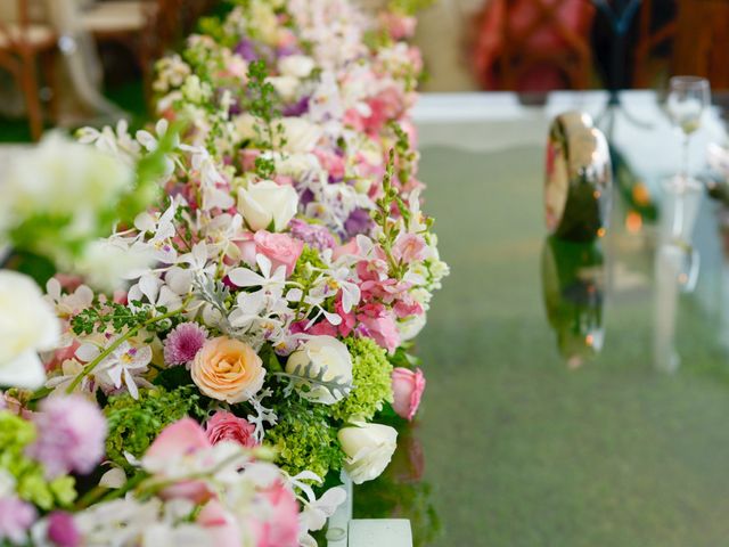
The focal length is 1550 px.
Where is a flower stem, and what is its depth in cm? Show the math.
Position in the image: (120, 342)
Edge pixels: (66, 389), (190, 298)
Span in the image = √((190 − 66)² + (389 − 298)²) = 154 px
Actual span ≈ 13.2 cm
Depth = focal length × actual span ÷ span in the image = 1550 × 13.2 ÷ 154 = 132.9 cm
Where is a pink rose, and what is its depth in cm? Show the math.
Position in the image: (175, 449)
Edge pixels: (173, 423), (183, 497)
Span in the image = √((183 − 173)² + (497 − 423)²) = 75 px
Actual span ≈ 4.9 cm
Depth = focal length × actual span ÷ span in the image = 1550 × 4.9 ÷ 75 = 101.3 cm
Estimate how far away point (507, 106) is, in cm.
318.9
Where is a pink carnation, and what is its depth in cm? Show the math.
Position in the image: (68, 435)
Edge pixels: (59, 474), (78, 396)
Span in the image = √((78 − 59)² + (474 − 396)²) = 80 px
Actual span ≈ 4.8 cm
Depth = focal length × actual span ÷ span in the image = 1550 × 4.8 ÷ 80 = 93.0 cm
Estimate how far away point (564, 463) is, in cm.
169.2
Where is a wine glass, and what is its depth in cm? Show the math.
Position in the image: (687, 113)
Edge pixels: (681, 189), (689, 76)
Span in the image = √((689 − 681)² + (189 − 76)²) = 113 px
Actual span ≈ 19.1 cm
Depth = focal length × actual span ÷ span in the image = 1550 × 19.1 ÷ 113 = 262.0 cm
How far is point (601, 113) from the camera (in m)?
3.132
